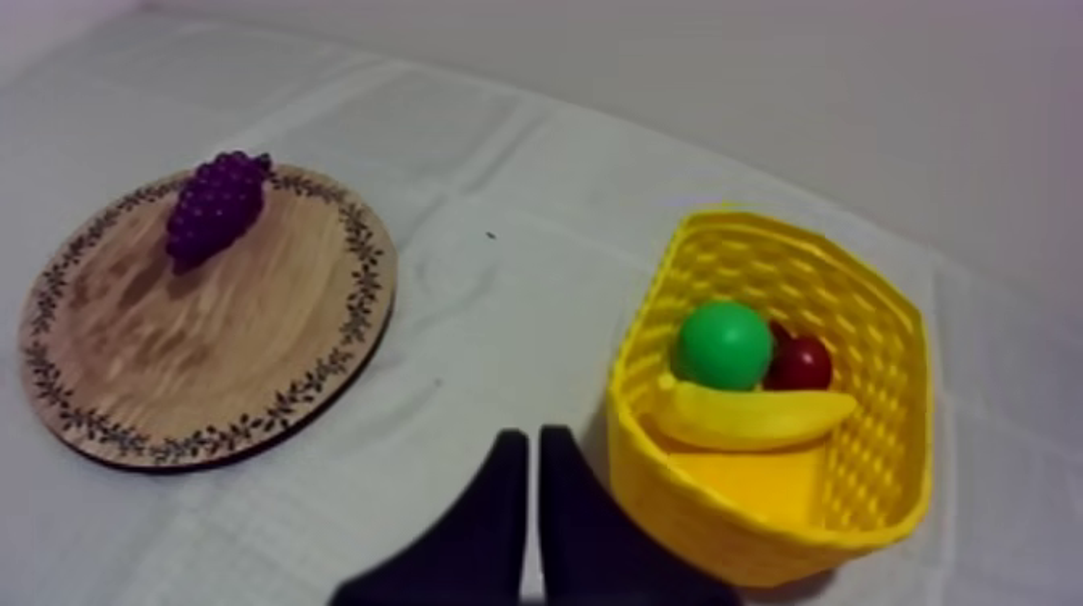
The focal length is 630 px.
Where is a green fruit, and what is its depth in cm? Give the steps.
Pixel: (719, 345)
Endpoints: (680, 330), (770, 360)
Size in the image = √((770 - 680)² + (360 - 330)²) = 95 px
Physical size ≈ 6.4 cm
Depth = focal length × physical size / size in the image = 630 × 6.4 / 95 = 42.4 cm
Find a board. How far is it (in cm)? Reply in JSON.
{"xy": [179, 347], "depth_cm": 37.7}
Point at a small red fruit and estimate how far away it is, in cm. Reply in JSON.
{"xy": [800, 363], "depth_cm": 41.2}
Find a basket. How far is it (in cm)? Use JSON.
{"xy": [758, 226], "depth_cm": 40.5}
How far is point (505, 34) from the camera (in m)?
0.666
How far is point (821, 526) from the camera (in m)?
0.356
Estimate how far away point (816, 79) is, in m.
0.574
